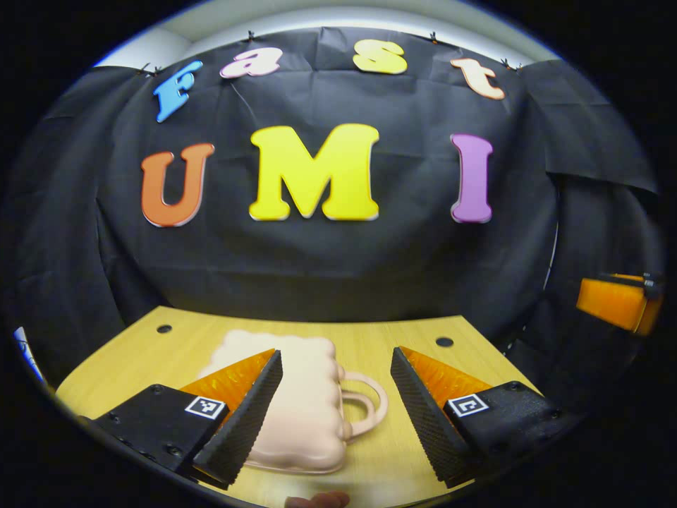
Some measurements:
Input: The wooden table near 377,339 is how far from the camera?
1: 0.29 metres
2: 1.82 metres
3: 0.54 metres
4: 0.99 metres
Output: 3: 0.54 metres
Input: Determine the distance from the point at 252,224 to the wooden table near 377,339.
1: 0.47 metres
2: 1.58 metres
3: 0.86 metres
Output: 1: 0.47 metres
Input: So is the point at 460,193 further from the camera than 1.3 metres, would you say?
1: No
2: Yes
Output: 1: No
Input: Now determine: the point at 178,385 or the point at 177,129, which is farther from the camera?
1: the point at 178,385
2: the point at 177,129
Output: 2: the point at 177,129
